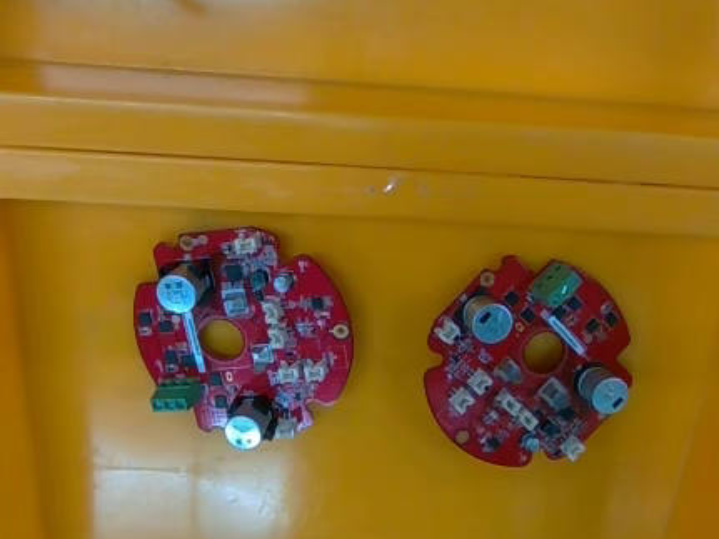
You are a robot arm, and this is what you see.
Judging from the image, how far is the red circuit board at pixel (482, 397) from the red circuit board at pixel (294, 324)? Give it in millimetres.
about 85 mm
